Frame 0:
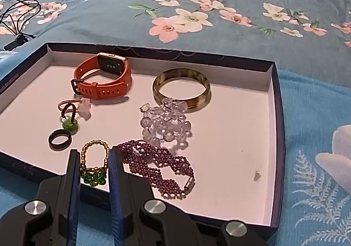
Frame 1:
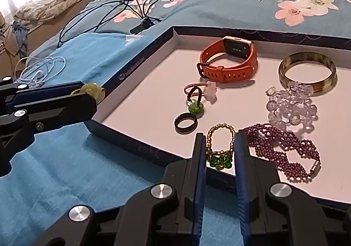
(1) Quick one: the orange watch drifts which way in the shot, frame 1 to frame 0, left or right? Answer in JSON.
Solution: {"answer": "left"}
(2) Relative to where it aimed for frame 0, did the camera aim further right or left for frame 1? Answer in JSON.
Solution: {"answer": "left"}
